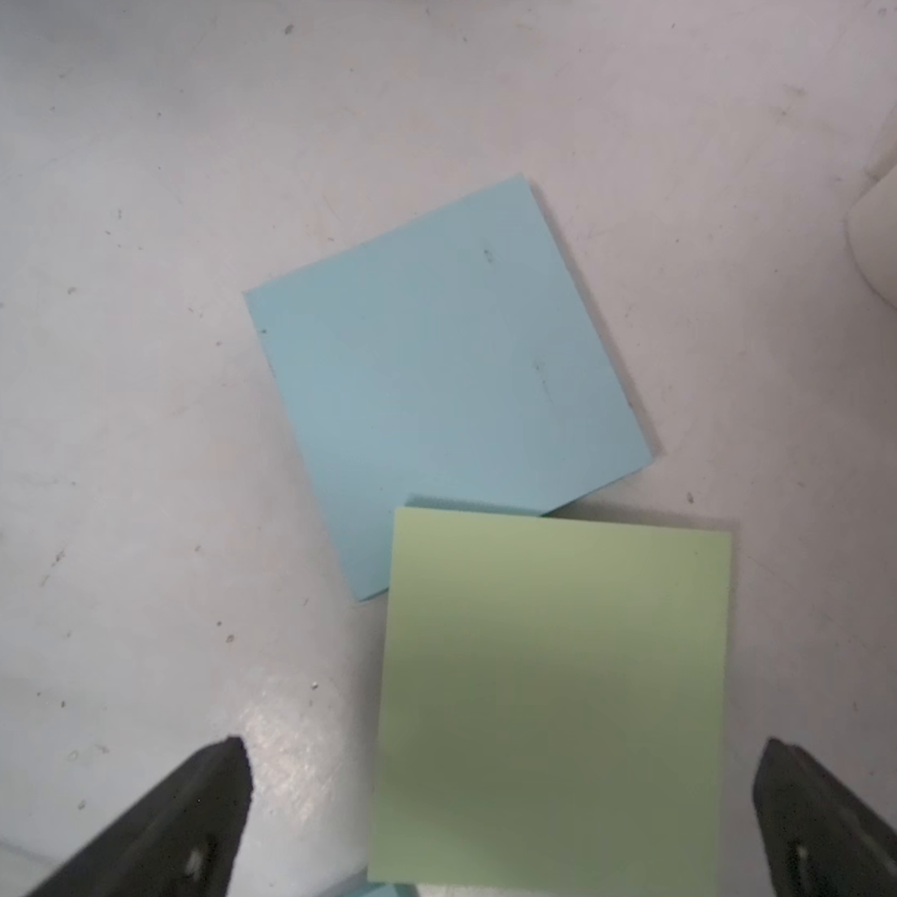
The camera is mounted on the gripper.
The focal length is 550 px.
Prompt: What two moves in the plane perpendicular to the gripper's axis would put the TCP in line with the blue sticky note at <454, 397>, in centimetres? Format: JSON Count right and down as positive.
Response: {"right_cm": -1.2, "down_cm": -4.3}

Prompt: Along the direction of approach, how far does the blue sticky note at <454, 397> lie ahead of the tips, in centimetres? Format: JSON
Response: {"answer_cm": 6.1}

